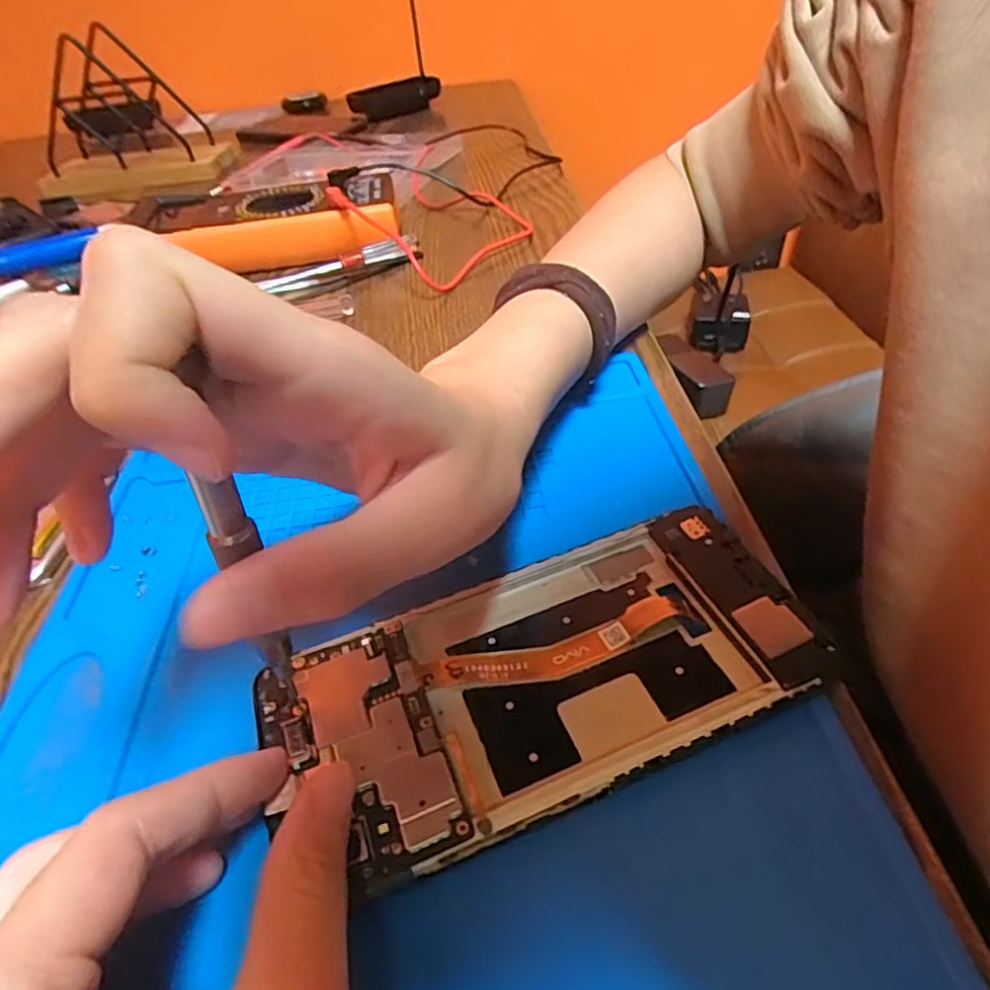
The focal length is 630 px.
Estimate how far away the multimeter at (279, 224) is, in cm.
43.1
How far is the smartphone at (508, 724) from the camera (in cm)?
17.4
